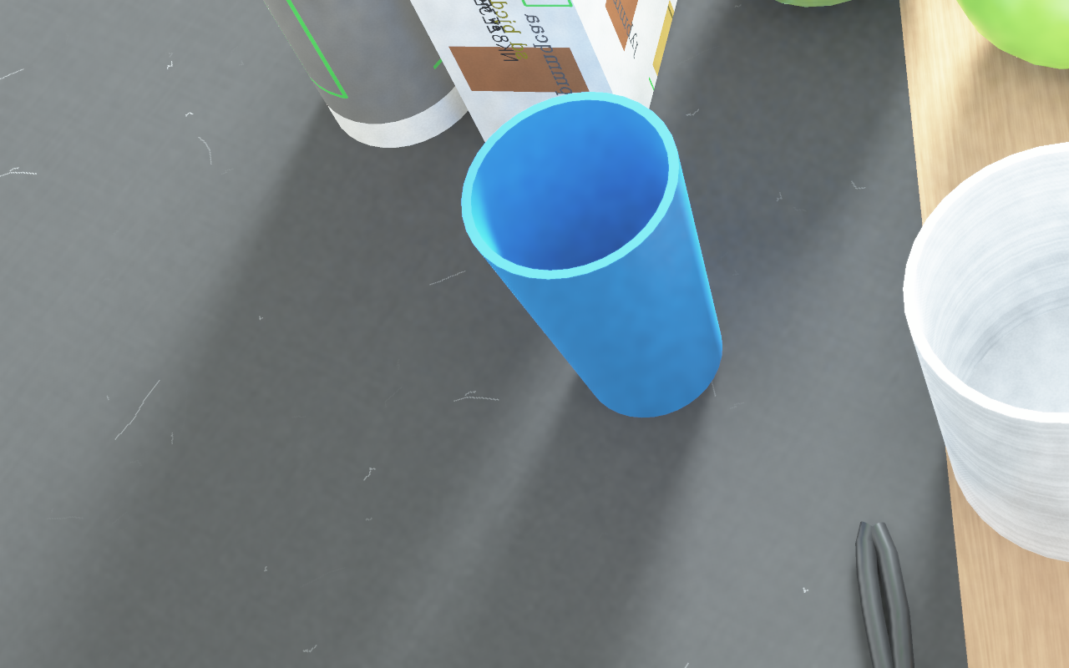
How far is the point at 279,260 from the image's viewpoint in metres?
0.839

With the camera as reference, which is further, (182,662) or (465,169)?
(465,169)

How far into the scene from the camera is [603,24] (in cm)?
77.6

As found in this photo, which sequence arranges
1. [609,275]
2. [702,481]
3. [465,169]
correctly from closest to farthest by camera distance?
[609,275] → [702,481] → [465,169]

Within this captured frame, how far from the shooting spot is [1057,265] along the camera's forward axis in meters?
0.709

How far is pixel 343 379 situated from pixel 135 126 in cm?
15.9

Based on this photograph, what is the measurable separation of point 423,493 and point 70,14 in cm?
29.0

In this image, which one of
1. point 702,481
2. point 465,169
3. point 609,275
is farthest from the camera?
point 465,169

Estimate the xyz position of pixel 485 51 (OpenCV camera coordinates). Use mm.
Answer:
(-17, -96, 785)

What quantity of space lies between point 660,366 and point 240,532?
0.159 meters

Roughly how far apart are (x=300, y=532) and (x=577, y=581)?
101mm

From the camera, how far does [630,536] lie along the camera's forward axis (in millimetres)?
737

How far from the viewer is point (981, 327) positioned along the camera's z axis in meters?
0.717

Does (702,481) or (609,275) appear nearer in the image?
(609,275)

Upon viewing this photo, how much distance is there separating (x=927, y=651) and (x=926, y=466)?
6.2 centimetres

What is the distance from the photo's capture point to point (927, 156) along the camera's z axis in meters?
0.780

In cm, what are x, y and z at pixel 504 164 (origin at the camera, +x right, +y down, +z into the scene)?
(-0.9, -5.2, 71.2)

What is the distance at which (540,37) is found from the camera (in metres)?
0.771

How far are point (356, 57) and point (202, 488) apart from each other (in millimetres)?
158

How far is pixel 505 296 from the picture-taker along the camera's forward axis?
2.628 feet

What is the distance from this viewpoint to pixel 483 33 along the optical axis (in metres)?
0.776

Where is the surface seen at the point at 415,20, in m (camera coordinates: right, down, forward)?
(-0.041, -0.109, 0.805)
